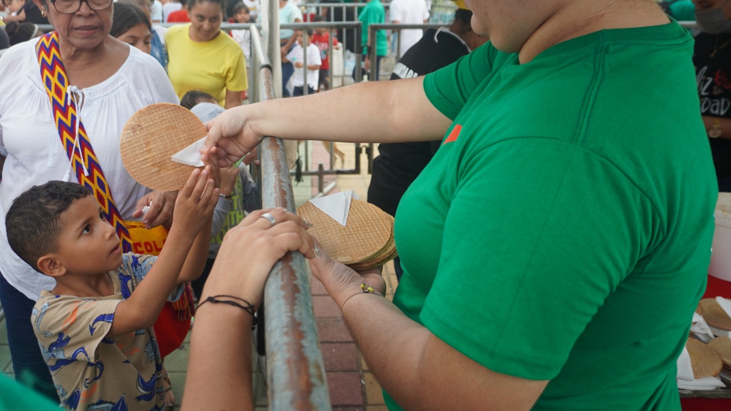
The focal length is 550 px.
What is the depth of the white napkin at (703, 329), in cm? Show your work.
Edges: (693, 314), (713, 338)
Real size ≈ 12.0 cm
Size in pixels = √((713 − 693)² + (338 − 314)²) = 31 px
Depth = focal length × real size / size in pixels = 550 × 12.0 / 31 = 212.9 cm
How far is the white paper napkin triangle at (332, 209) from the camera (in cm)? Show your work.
Edges: (309, 200), (345, 226)
Real size ≈ 14.8 cm
Size in pixels = √((345 − 309)² + (226 − 200)²) = 44 px
Depth = focal length × real size / size in pixels = 550 × 14.8 / 44 = 185.0 cm
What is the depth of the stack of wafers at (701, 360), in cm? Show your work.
Edges: (695, 338), (695, 378)
Real size ≈ 13.6 cm
Size in pixels = 378 − 338 = 40 px
Depth = focal length × real size / size in pixels = 550 × 13.6 / 40 = 187.0 cm
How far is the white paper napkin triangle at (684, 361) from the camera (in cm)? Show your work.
Edges: (685, 345), (692, 380)
Real size ≈ 11.9 cm
Size in pixels = √((692 − 685)² + (380 − 345)²) = 36 px
Depth = focal length × real size / size in pixels = 550 × 11.9 / 36 = 181.8 cm
